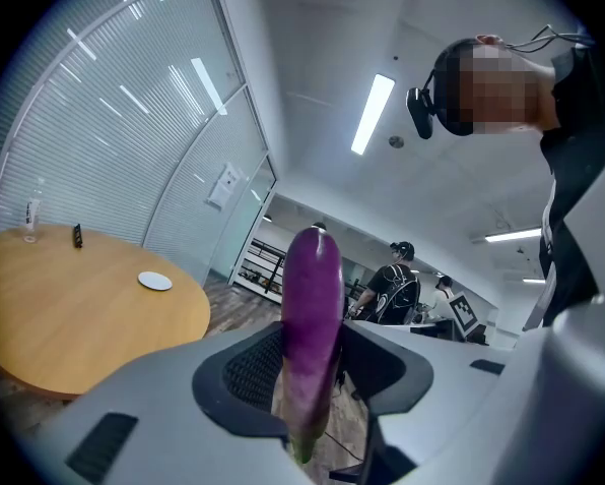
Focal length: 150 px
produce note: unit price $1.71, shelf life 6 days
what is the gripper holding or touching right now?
it's holding a long purple vegetable that looks like an eggplant.

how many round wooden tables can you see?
there is one round wooden table.

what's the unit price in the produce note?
the unit price is $1.71.

Where along the depth axis is the point at (403, 140), counting from the camera? Give it in feet. Roughly is fine.
5

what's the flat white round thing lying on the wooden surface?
a small plate or lid

